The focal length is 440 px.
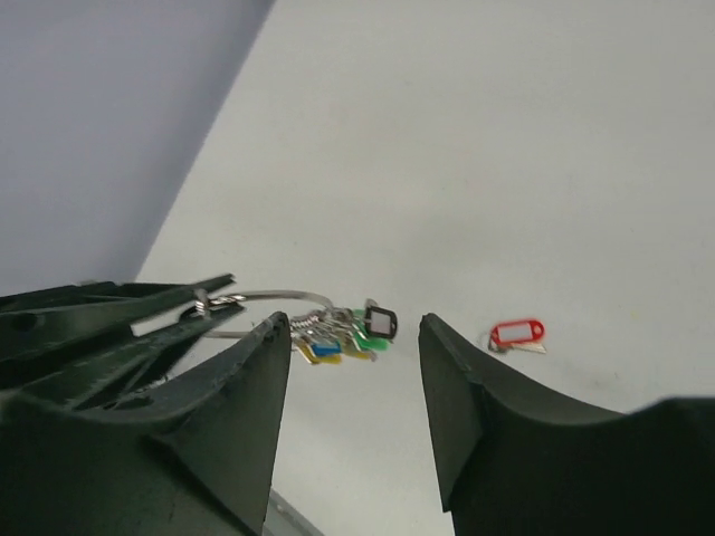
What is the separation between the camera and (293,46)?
712 mm

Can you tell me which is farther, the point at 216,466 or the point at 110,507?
the point at 216,466

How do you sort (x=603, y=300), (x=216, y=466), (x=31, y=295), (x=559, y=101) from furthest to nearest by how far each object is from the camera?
(x=559, y=101) > (x=603, y=300) > (x=31, y=295) > (x=216, y=466)

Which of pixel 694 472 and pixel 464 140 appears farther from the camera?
pixel 464 140

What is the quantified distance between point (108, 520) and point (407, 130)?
550 mm

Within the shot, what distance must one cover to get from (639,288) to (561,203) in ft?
0.354

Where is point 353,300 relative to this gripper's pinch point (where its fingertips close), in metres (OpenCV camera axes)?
(-0.005, 0.018, 0.366)

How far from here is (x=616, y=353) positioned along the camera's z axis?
0.373m

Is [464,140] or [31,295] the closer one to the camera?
[31,295]

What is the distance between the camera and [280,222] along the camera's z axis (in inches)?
23.97

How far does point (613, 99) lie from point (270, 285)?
1.469ft

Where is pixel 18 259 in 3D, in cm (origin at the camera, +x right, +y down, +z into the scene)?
(-51.2, -1.7, 64.7)

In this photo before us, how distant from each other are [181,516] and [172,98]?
81.8cm

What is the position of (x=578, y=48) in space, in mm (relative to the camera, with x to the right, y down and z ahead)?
(239, -243, 470)

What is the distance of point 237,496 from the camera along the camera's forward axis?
0.084 metres

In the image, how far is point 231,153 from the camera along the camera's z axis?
70.7cm

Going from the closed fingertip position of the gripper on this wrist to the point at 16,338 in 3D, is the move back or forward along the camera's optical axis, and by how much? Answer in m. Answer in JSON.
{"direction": "forward", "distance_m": 0.020}

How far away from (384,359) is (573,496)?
0.430 meters

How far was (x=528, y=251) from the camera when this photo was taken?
0.433 metres

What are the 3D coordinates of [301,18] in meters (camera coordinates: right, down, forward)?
(-0.097, -0.425, 0.725)

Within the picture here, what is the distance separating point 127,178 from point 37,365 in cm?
63.6

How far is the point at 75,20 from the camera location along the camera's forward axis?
608mm

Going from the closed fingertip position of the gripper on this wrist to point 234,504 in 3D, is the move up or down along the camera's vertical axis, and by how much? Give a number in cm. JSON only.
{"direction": "down", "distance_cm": 2.6}

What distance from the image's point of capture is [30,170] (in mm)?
623

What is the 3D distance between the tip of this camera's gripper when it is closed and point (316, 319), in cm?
14.2

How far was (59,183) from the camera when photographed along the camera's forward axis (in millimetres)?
657

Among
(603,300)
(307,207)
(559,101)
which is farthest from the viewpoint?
(307,207)
